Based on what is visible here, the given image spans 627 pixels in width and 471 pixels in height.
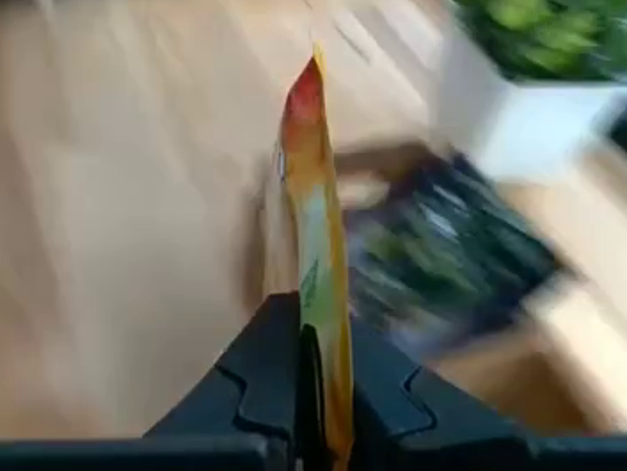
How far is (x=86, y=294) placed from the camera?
23.3cm

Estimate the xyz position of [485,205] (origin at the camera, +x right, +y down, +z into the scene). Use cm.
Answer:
(6.2, -1.1, 21.8)

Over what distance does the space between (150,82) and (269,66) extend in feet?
0.26

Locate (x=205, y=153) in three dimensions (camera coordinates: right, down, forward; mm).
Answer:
(-58, -44, 303)

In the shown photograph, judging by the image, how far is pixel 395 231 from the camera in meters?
0.22

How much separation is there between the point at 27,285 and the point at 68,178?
0.07 metres

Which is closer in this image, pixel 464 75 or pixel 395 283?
pixel 395 283

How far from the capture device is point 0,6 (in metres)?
0.36

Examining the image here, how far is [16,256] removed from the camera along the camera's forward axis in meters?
0.24

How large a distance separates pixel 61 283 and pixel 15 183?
0.07 metres

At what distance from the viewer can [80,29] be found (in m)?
0.36

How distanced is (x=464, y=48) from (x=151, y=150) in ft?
0.54

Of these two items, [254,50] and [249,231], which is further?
[254,50]

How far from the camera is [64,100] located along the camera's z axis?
12.31 inches

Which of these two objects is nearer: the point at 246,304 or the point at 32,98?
the point at 246,304

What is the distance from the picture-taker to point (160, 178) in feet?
0.94

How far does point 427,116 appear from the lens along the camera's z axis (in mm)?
360

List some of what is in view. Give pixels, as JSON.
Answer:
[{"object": "yellow-orange tea sachet", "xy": [311, 217]}]
